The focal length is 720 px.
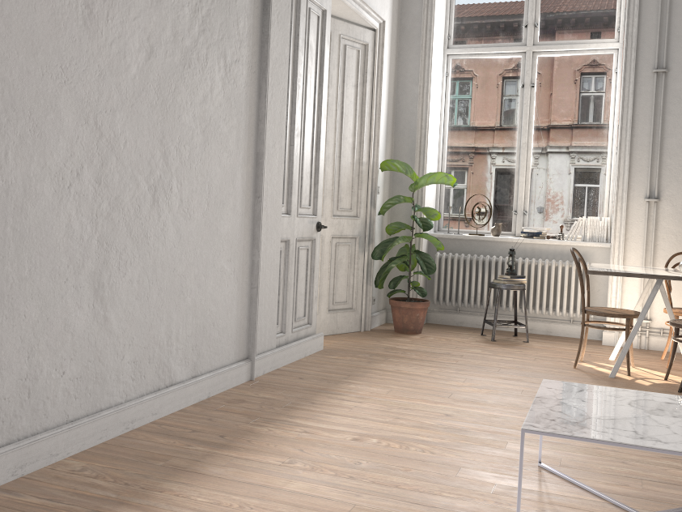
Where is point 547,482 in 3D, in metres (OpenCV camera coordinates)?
(0.87, 0.96, 3.06)

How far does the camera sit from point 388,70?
7041mm

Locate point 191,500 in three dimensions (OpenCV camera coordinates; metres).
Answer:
(-0.56, 0.91, 2.70)

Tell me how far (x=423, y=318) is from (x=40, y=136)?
4541 millimetres

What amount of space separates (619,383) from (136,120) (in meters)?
3.71

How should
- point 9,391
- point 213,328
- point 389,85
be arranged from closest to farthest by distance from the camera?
point 9,391 → point 213,328 → point 389,85

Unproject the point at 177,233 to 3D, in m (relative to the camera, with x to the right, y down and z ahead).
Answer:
(-0.86, -0.12, 3.79)

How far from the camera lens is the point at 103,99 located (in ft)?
10.4

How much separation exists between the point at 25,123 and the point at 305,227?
2.84 metres

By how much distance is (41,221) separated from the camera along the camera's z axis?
113 inches

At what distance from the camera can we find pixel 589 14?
280 inches

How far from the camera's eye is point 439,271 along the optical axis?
7.41 m

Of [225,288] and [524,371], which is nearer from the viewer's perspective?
[225,288]

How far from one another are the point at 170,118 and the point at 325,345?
283 cm

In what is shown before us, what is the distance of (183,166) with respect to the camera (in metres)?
3.80

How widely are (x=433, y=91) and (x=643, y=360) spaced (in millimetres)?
3259

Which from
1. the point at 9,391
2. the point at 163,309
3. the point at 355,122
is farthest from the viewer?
the point at 355,122

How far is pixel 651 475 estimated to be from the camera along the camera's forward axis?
322 cm

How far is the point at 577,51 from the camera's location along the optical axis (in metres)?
7.14

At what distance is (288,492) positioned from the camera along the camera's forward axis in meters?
2.82

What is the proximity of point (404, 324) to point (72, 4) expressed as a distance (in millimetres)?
4480

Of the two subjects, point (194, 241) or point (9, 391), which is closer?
point (9, 391)

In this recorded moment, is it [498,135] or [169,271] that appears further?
[498,135]
